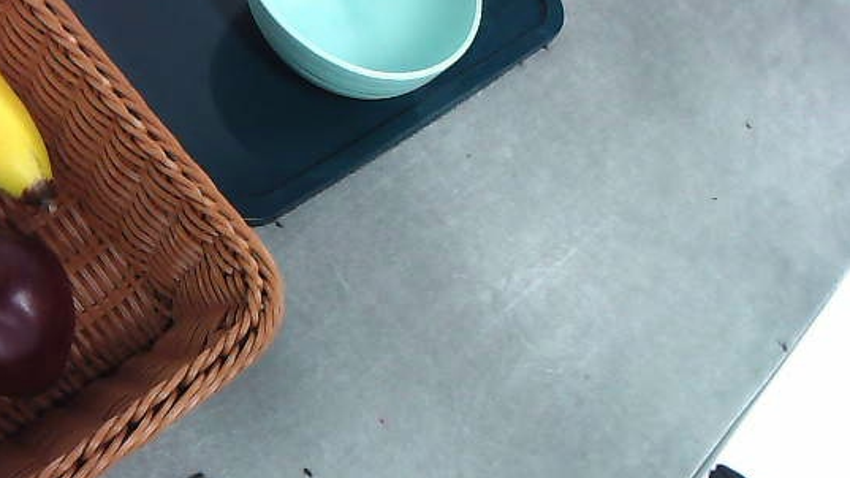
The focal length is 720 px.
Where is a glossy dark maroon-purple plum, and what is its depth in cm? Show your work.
Location: (10, 307)
Endpoints: (9, 231), (9, 394)
Size in pixels = 394 - 231 = 163 px
Actual size ~ 5.8 cm
Depth = focal length * actual size / size in pixels = 720 * 5.8 / 163 = 25.6 cm
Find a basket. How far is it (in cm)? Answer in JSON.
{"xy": [174, 280], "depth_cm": 31.1}
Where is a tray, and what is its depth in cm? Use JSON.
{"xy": [160, 0], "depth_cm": 36.3}
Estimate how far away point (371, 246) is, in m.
0.377
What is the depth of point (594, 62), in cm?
47.4
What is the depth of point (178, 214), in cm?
29.2
